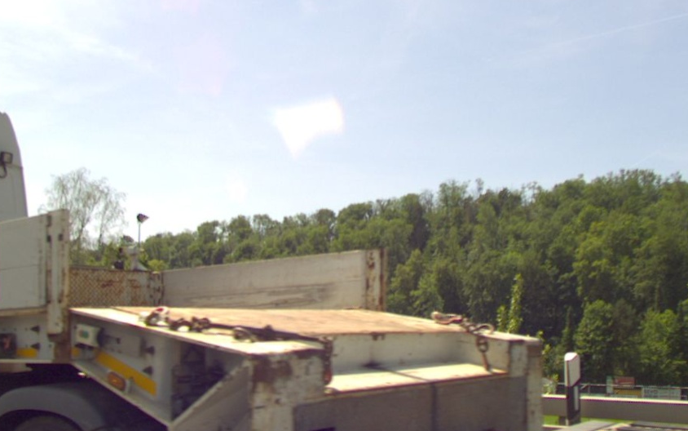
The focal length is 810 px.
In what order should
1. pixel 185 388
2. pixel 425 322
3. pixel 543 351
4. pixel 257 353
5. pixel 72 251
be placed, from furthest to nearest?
pixel 185 388 → pixel 72 251 → pixel 257 353 → pixel 425 322 → pixel 543 351

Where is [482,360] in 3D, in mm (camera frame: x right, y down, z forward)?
(418, 431, 2490)

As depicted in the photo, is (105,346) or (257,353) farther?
(105,346)

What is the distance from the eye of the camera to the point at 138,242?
3109 millimetres

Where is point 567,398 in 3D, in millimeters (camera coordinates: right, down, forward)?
(575, 461, 2121)

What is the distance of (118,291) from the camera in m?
3.18

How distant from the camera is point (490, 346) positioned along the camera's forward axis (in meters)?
2.28

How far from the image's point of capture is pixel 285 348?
2.76 metres

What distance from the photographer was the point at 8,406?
570 centimetres

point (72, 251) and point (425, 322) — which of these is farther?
point (72, 251)

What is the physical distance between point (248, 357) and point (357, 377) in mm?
464

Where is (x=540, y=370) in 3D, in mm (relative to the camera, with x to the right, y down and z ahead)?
(498, 383, 2093)

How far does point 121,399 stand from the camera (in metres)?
5.38

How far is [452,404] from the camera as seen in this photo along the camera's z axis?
2476 mm

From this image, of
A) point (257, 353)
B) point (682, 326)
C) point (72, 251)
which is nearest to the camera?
point (257, 353)

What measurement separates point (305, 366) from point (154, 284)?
30.2 inches

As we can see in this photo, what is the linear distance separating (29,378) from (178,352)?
3.73 meters

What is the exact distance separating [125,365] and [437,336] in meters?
1.35

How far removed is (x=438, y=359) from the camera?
256 cm

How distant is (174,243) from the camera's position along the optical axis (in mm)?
2981

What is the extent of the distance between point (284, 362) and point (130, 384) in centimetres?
145

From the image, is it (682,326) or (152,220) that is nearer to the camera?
(152,220)

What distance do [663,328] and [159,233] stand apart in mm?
2388
